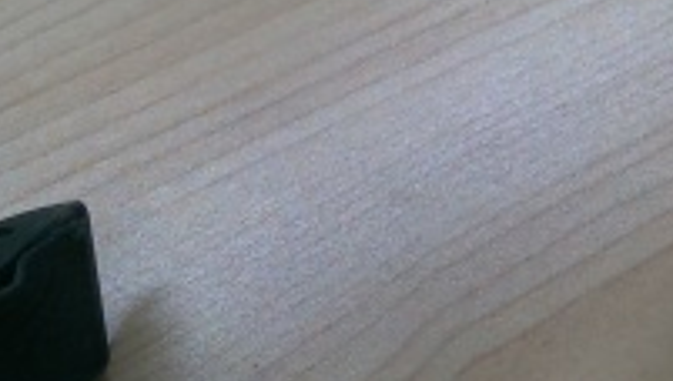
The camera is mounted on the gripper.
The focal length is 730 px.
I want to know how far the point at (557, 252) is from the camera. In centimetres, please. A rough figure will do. That's 10 cm.
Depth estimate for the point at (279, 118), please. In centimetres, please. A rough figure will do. Depth: 11 cm.
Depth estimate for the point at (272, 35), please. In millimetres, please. The camera is 120 mm from the point at (272, 35).
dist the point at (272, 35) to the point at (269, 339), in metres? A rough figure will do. roughly 0.05 m
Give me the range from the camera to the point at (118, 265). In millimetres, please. I'd say 104 mm.
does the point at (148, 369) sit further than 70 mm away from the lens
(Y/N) Y.
